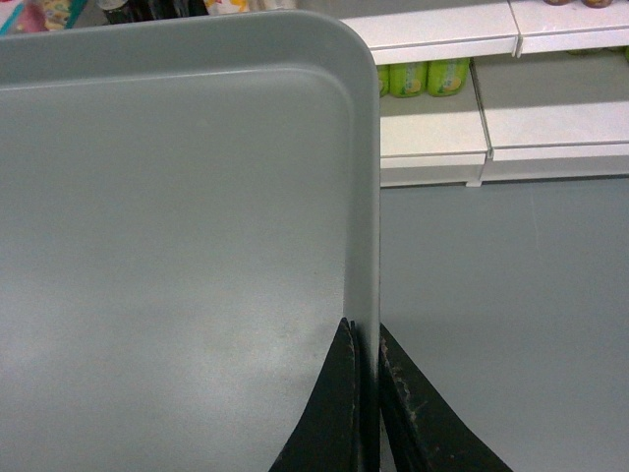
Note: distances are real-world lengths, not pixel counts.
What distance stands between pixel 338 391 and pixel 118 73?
0.478 feet

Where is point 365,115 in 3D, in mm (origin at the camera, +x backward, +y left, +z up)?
(-124, -14, 40)

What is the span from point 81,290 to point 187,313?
35 mm

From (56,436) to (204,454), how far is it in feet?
0.132

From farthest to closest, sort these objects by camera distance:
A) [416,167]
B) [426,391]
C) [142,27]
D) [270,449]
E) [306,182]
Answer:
[416,167] → [142,27] → [306,182] → [270,449] → [426,391]

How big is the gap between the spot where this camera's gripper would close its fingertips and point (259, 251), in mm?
36

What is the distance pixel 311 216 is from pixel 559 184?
1126 millimetres

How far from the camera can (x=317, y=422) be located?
2.58 inches

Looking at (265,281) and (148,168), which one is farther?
(148,168)

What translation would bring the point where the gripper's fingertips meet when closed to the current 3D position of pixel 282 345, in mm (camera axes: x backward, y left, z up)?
(-1, 19, -4)

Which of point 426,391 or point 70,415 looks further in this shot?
point 70,415

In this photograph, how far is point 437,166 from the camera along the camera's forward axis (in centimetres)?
102.7

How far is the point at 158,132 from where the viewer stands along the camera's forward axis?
0.453 feet

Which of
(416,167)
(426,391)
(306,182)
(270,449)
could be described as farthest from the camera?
(416,167)

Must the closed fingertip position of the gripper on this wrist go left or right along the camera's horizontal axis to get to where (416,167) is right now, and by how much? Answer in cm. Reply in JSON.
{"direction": "right", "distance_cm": 24.2}

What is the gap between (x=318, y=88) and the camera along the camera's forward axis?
0.441 ft

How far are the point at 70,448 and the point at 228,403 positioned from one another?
0.138ft

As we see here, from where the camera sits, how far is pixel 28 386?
0.357 ft

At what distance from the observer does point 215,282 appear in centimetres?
11.1

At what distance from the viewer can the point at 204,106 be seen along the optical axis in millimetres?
140

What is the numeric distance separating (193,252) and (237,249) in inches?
0.53

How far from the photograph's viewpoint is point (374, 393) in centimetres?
8.3

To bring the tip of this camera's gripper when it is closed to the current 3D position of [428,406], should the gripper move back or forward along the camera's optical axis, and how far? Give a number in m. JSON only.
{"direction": "back", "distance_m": 0.032}

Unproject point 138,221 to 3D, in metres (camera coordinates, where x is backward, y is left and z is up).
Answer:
(-0.123, 0.057, 0.007)

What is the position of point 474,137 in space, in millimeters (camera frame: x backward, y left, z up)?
(-974, -380, 263)

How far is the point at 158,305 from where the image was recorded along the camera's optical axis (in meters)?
0.111

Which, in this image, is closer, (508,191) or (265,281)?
(265,281)
